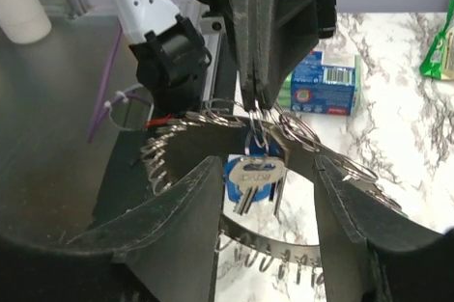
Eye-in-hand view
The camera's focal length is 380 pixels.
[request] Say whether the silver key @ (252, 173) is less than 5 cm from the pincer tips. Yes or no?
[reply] Yes.
